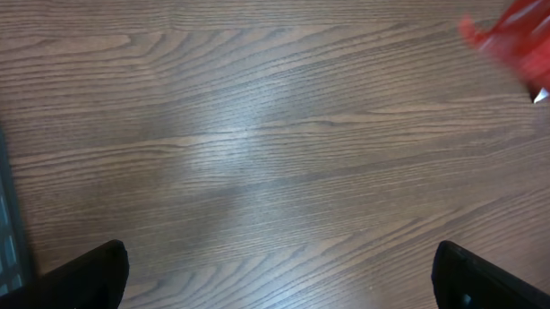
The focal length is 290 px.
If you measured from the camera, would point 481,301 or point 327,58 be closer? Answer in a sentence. Measured from the camera, the closer of point 481,301 and point 327,58 is point 481,301.
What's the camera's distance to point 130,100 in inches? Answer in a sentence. In this image, the depth of point 130,100 is roughly 13.0 in.
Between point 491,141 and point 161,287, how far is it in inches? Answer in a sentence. The straight-line distance between point 161,287 and point 491,141 is 20.5 in.
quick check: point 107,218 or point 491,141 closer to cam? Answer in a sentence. Of point 107,218 and point 491,141, nearest the camera position is point 107,218.
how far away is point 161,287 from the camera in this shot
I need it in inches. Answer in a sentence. Point 161,287 appears at a camera distance of 13.4 in.
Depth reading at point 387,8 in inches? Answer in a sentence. The camera sees point 387,8 at a depth of 16.2 in.
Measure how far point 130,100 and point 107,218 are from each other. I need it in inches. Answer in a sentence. In the real scene, point 130,100 and point 107,218 are separated by 5.4 in, point to point.
